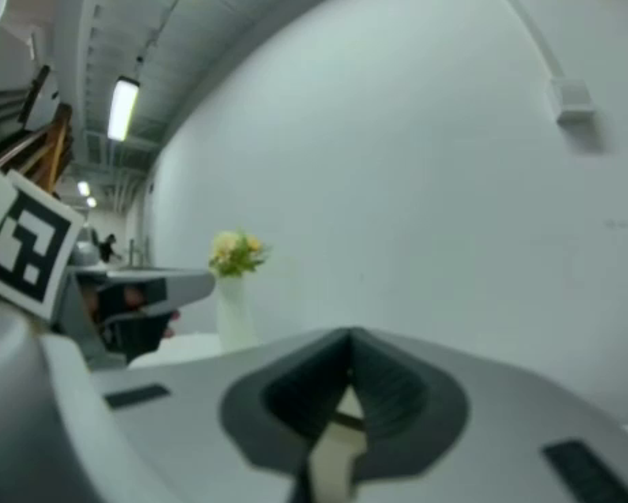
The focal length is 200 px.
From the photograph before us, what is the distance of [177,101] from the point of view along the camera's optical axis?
188.5 centimetres

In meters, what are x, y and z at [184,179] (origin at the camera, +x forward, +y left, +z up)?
(1.431, 1.009, 0.525)

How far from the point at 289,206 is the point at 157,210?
7.724 ft

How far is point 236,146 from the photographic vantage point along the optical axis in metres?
0.901

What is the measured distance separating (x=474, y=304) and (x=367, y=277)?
25.0cm

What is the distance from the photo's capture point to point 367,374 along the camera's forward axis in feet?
0.301

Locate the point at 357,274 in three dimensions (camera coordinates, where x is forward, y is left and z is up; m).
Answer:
(0.509, -0.108, -0.060)

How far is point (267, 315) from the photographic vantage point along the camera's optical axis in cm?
76.1

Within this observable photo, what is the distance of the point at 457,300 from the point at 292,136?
68.7 cm

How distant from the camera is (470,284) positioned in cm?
33.8

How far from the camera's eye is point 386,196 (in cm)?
44.7

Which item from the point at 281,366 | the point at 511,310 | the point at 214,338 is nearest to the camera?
the point at 281,366

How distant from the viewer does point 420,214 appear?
398mm

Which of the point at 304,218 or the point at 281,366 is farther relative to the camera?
the point at 304,218

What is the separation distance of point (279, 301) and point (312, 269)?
19.5cm

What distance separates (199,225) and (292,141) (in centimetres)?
83.4

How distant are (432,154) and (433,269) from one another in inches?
9.93

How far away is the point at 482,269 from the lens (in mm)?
321

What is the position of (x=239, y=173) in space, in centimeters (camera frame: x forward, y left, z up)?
(87.1, 34.2, 33.8)

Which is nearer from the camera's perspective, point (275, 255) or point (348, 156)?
point (348, 156)

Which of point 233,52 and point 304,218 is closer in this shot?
point 304,218

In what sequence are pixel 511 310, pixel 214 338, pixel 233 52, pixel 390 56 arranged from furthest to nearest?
pixel 233 52 > pixel 214 338 > pixel 390 56 > pixel 511 310

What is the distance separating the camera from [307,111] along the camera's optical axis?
1.979ft
